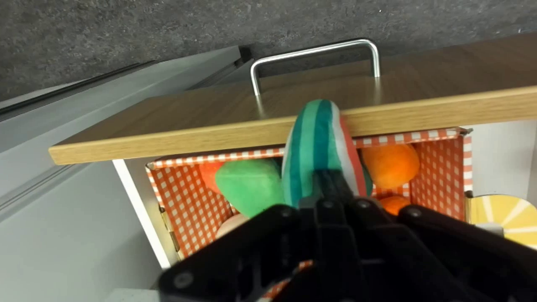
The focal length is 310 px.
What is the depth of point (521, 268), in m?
0.091
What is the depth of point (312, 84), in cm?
27.1
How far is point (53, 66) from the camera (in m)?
1.325
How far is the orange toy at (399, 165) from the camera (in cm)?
28.0
